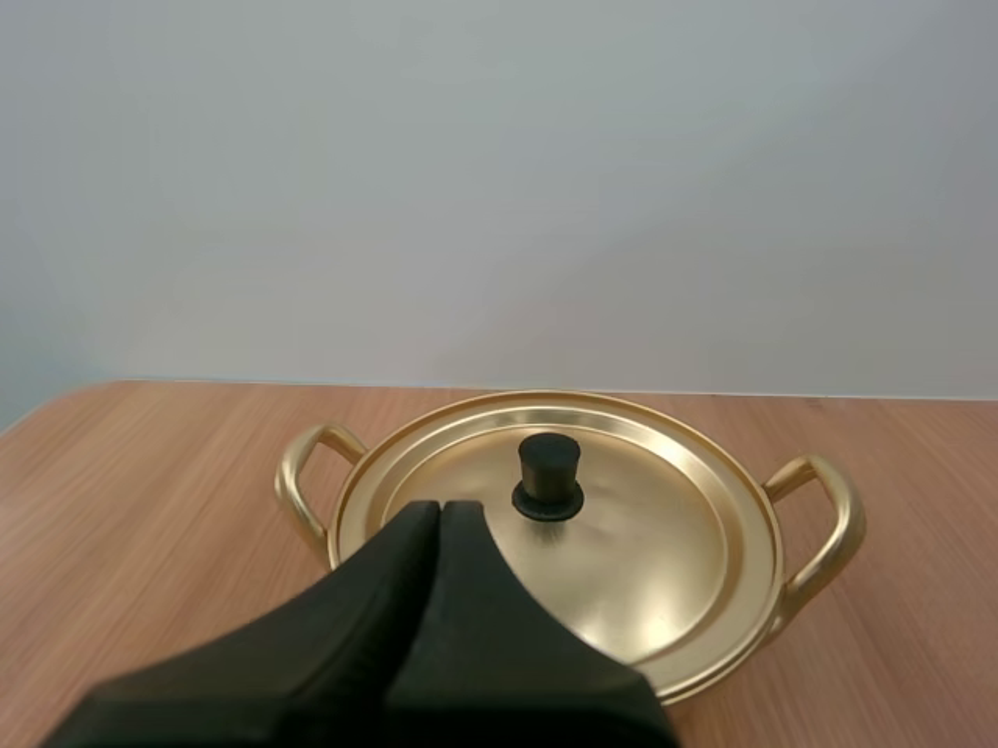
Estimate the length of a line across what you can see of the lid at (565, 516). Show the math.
Physical span ≈ 16.1 cm
Endpoints: (385, 441), (774, 603)
Span in the image = sqrt((774 - 385)^2 + (603 - 441)^2) = 421 px
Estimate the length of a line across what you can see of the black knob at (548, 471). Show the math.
Physical span ≈ 3.2 cm
Endpoints: (548, 433), (548, 521)
Span in the image = 521 - 433 = 88 px
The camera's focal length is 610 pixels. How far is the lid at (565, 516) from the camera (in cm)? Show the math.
Distance = focal length * physical span / span in the image = 610 * 16.1 / 421 = 23.3 cm
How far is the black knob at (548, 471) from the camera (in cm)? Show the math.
Distance = focal length * physical span / span in the image = 610 * 3.2 / 88 = 22.2 cm
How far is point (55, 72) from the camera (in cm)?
33.9
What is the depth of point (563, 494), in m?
0.223
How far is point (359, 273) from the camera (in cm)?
40.0
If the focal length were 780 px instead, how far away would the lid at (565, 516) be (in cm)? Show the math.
Distance = focal length * physical span / span in the image = 780 * 16.1 / 421 = 29.8 cm
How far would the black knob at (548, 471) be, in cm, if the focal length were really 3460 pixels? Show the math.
Distance = focal length * physical span / span in the image = 3460 * 3.2 / 88 = 125.8 cm
